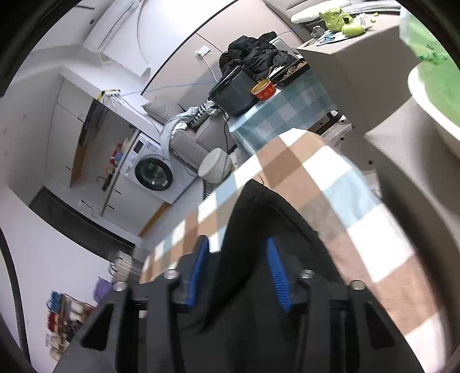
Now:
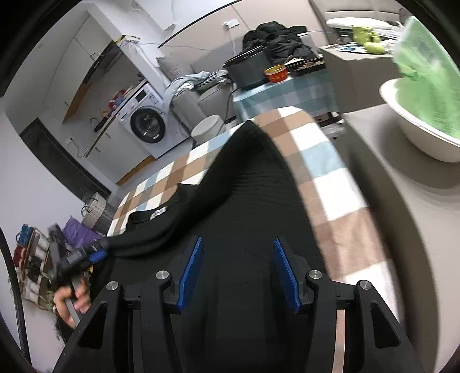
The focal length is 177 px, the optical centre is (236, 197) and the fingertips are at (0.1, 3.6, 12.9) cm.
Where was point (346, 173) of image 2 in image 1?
[385, 212]
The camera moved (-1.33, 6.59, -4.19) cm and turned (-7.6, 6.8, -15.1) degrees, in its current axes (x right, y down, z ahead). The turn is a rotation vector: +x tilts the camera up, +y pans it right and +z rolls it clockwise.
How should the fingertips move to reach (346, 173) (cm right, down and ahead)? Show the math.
Match in image 1: (385, 212)
Lens distortion: too large to triangulate
Depth ≈ 19.8 cm
Right of the camera ≈ 14.6 cm
Down from the camera ≈ -3.2 cm
From the fingertips = (right, down, depth) - fingertips = (14.6, -3.2, 19.8) - (0.1, 3.6, 12.9) = (14.5, -6.8, 6.9) cm
Between the fingers? no
